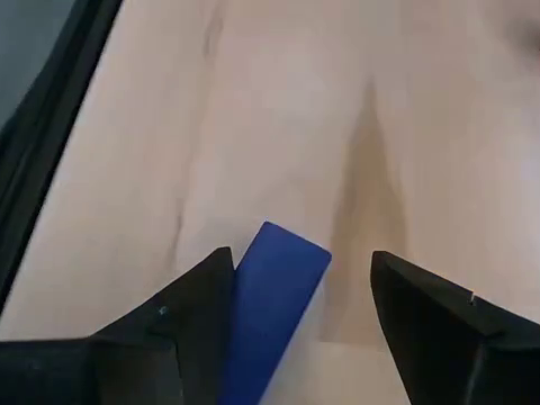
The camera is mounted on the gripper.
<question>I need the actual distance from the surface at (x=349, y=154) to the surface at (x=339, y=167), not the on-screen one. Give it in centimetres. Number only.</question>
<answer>0.7</answer>
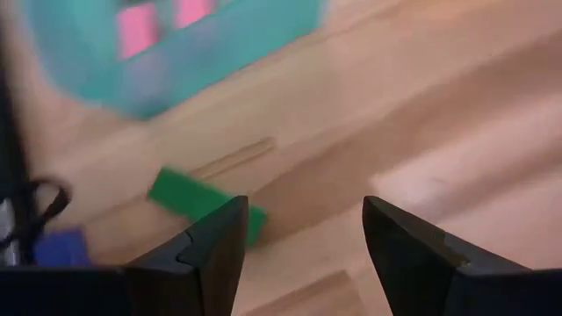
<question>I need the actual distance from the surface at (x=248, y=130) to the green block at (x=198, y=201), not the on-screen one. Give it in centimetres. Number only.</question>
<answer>6.2</answer>
